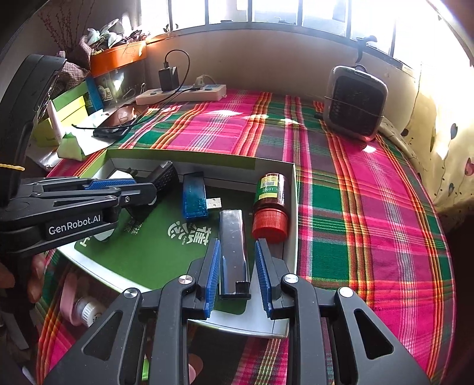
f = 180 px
* **estimated width of the bottle at pixel (272,197):** 2.9 centimeters
* **the bottle at pixel (272,197) ↔ the plaid cloth at pixel (371,234) distance:** 12.0 centimeters
